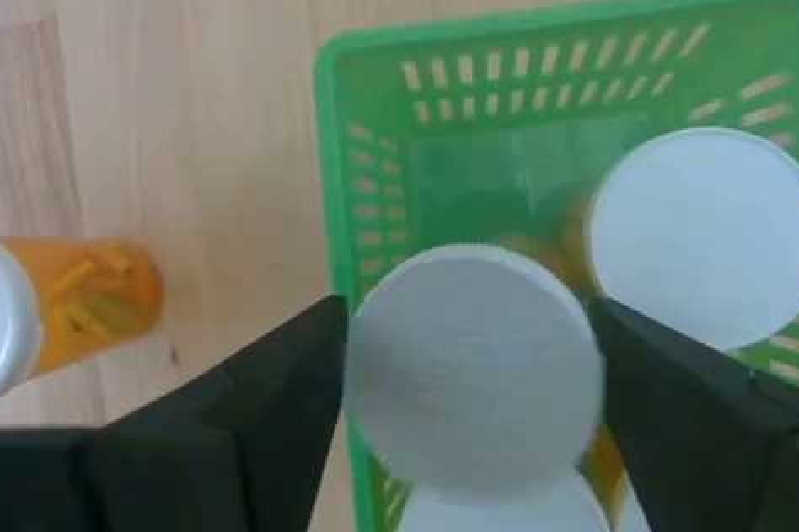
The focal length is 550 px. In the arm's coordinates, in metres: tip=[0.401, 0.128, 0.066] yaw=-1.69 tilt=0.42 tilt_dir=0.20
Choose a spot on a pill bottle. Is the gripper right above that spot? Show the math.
Pill bottle: pixel (472, 361)
Where the gripper would land: (472, 336)
Offset right in the picture ≈ 0.001 m
Offset up in the picture ≈ -0.001 m
Picture right, in the arm's axes = (cos(yaw), sin(yaw)) = (cos(-1.69), sin(-1.69)) = (-0.119, -0.993)
Picture up, in the arm's axes = (-sin(yaw), cos(yaw)) = (0.993, -0.119)
Move = offset right × picture right + offset up × picture up = 0.001 × (-0.119, -0.993) + (-0.001) × (0.993, -0.119) = (-0.001, -0.001) m
Target = tip + move = (0.401, 0.128) + (-0.001, -0.001) = (0.400, 0.127) m
Length of the move = √((-0.001)² + (-0.001)²) = 0.001 m
Lined up (within 0.02 m)? 0.001 < 0.02, so yes
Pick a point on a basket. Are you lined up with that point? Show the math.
Basket: pixel (385, 91)
Where the gripper would land: (472, 336)
Offset right in the picture ≈ -0.023 m
Offset up in the picture ≈ 0.060 m
Picture right, in the arm's axes = (cos(yaw), sin(yaw)) = (cos(-1.69), sin(-1.69)) = (-0.119, -0.993)
Picture up, in the arm's axes = (-sin(yaw), cos(yaw)) = (0.993, -0.119)
Move = offset right × picture right + offset up × picture up = -0.023 × (-0.119, -0.993) + 0.060 × (0.993, -0.119) = (0.062, 0.016) m
Target = tip + move = (0.401, 0.128) + (0.062, 0.016) = (0.463, 0.144) m
Length of the move = √(0.062² + 0.016²) = 0.064 m
Lined up (within 0.02 m)? 0.064 ≥ 0.02, so no
